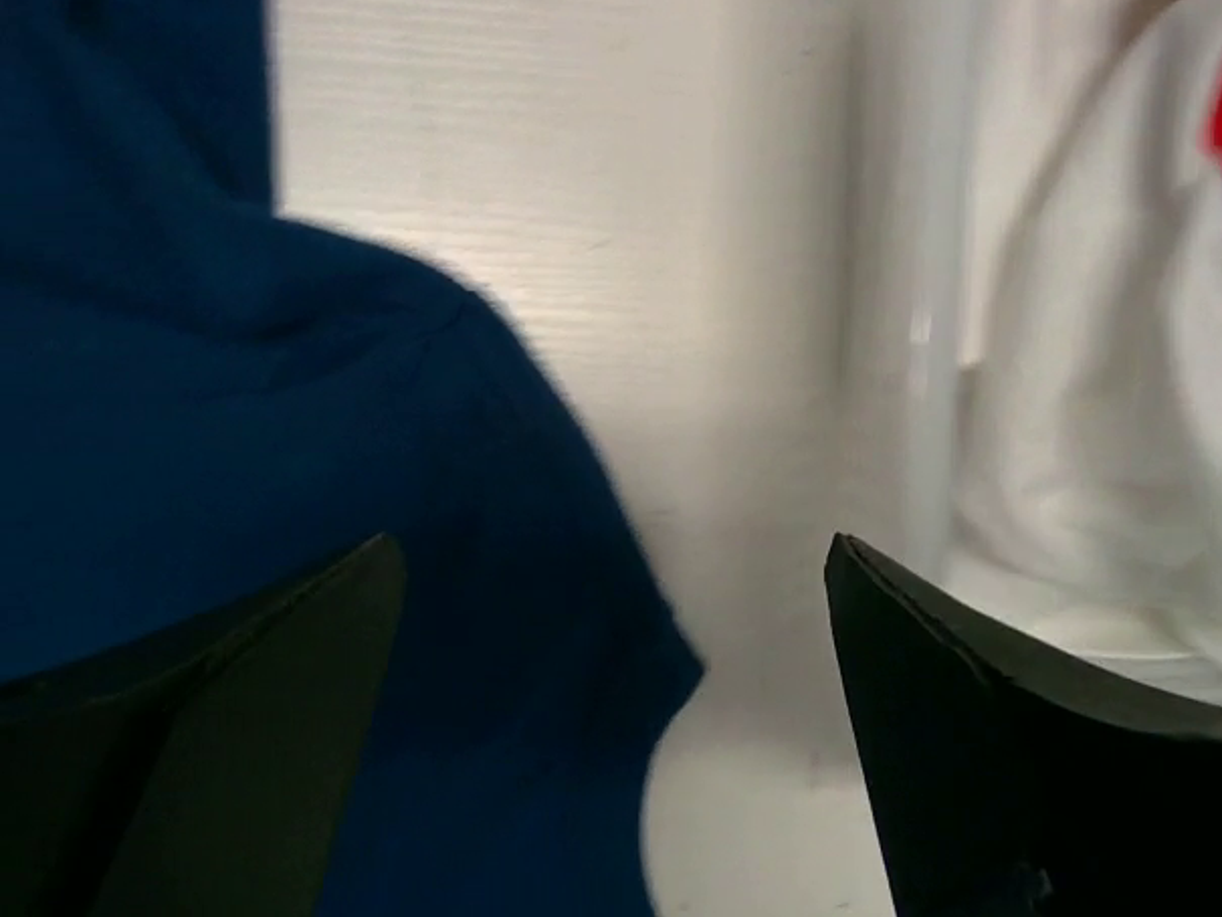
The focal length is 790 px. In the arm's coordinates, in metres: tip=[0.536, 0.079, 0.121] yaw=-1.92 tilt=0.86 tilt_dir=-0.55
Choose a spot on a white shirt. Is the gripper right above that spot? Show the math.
White shirt: pixel (1132, 372)
Going straight down, the gripper lands at: (554, 499)
Offset right in the picture ≈ 0.122 m
Offset up in the picture ≈ 0.036 m
Picture right, in the arm's axes = (cos(yaw), sin(yaw)) = (cos(-1.92), sin(-1.92)) = (-0.342, -0.940)
Picture up, in the arm's axes = (-sin(yaw), cos(yaw)) = (0.940, -0.342)
Move = offset right · picture right + offset up · picture up = 0.122 · (-0.342, -0.940) + 0.036 · (0.940, -0.342) = (-0.008, -0.127) m
Target = tip + move = (0.536, 0.079) + (-0.008, -0.127) = (0.528, -0.048) m
Length of the move = √((-0.008)² + (-0.127)²) = 0.127 m
Lined up (within 0.02 m)? 0.127 ≥ 0.02, so no
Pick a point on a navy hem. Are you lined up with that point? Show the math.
Navy hem: pixel (576, 574)
Going straight down, the gripper lands at: (554, 499)
Offset right in the picture ≈ 0.007 m
Offset up in the picture ≈ -0.025 m
Picture right, in the arm's axes = (cos(yaw), sin(yaw)) = (cos(-1.92), sin(-1.92)) = (-0.342, -0.940)
Picture up, in the arm's axes = (-sin(yaw), cos(yaw)) = (0.940, -0.342)
Move = offset right · picture right + offset up · picture up = 0.007 · (-0.342, -0.940) + (-0.025) · (0.940, -0.342) = (-0.026, 0.002) m
Target = tip + move = (0.536, 0.079) + (-0.026, 0.002) = (0.510, 0.081) m
Length of the move = √((-0.026)² + 0.002²) = 0.026 m
Lined up (within 0.02 m)? 0.026 ≥ 0.02, so no
